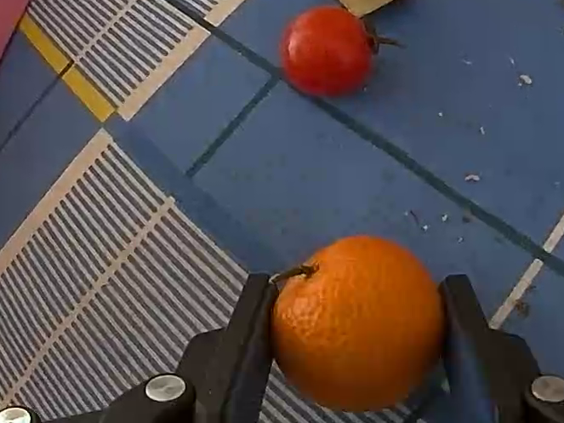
Prompt: i want the tangerine @ (360, 313) where the tomato @ (327, 44) is. how far left/right, up/down and forward/back in camera terms? In centimeters, please. Use signs: + is right and down and forward.
Response: [-0.9, -6.0, +4.3]

Prompt: Given a 4 cm finger opening, is the tomato @ (327, 44) too wide?
Response: Nope.

